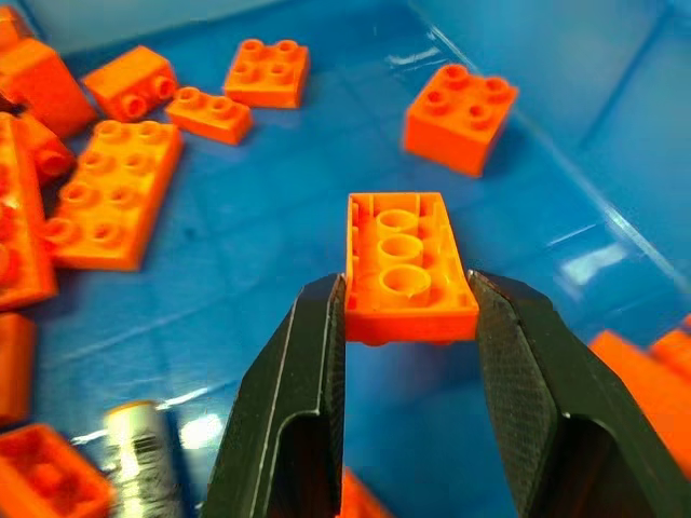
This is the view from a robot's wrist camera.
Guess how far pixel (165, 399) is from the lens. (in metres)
0.125 metres

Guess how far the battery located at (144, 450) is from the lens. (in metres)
0.109 metres

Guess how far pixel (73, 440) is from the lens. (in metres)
0.119 metres

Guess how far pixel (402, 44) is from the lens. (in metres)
0.212 metres

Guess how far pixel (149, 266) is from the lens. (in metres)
0.149 metres

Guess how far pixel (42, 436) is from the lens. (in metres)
0.113 metres

